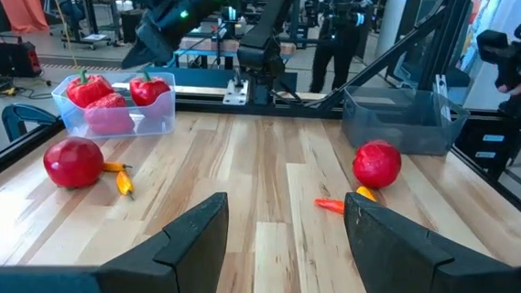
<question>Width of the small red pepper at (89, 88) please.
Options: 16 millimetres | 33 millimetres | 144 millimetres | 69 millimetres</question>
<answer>69 millimetres</answer>
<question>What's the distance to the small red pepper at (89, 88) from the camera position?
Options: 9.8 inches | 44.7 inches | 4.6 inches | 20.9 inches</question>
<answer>20.9 inches</answer>
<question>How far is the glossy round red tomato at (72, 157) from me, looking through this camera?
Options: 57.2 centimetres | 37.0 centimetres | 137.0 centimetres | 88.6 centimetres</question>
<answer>37.0 centimetres</answer>
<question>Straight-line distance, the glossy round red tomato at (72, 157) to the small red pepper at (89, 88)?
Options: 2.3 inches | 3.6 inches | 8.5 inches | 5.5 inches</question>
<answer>8.5 inches</answer>
